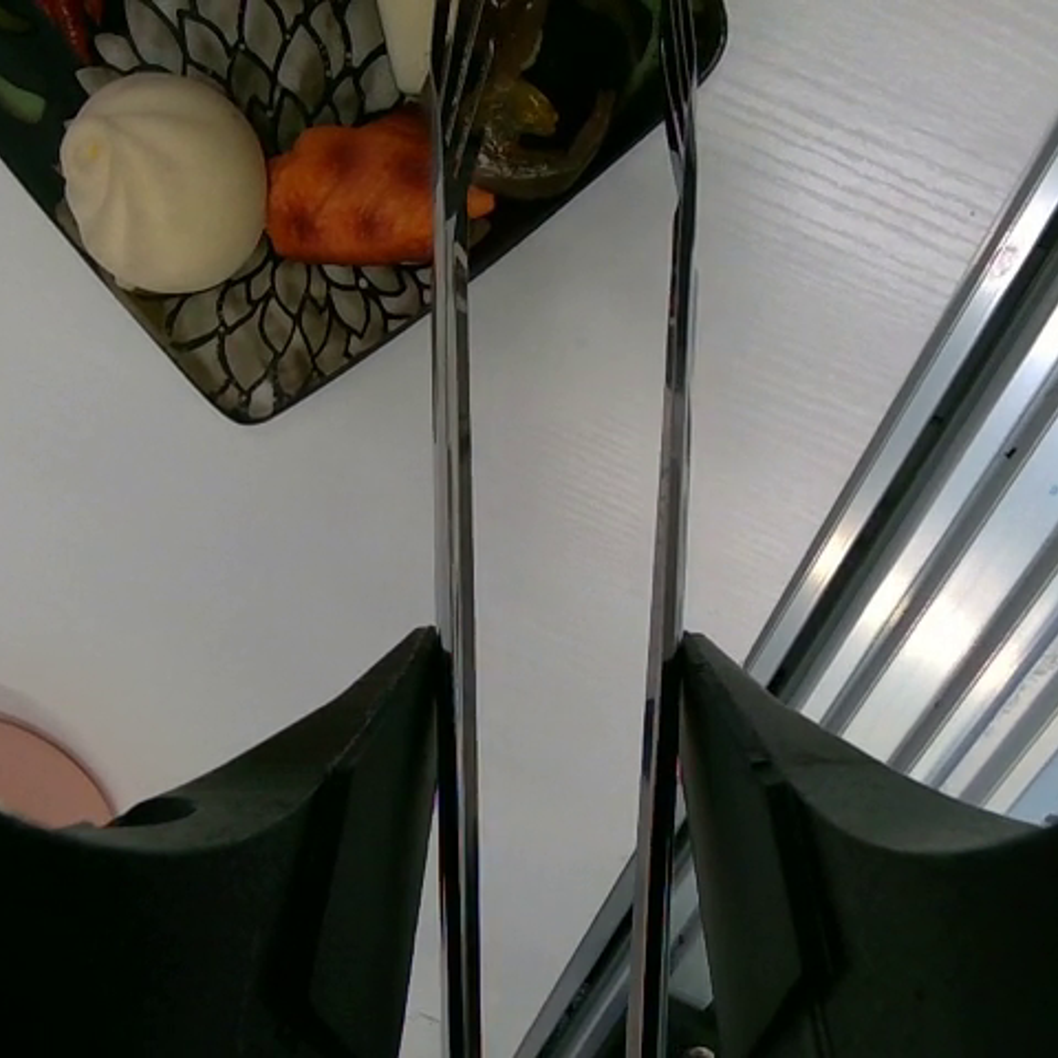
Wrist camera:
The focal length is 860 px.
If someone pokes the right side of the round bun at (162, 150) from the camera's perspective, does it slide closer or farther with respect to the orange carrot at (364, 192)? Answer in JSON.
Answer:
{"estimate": "farther"}
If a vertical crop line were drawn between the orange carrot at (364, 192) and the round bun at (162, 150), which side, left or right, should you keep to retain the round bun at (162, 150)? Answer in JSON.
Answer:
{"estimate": "left"}
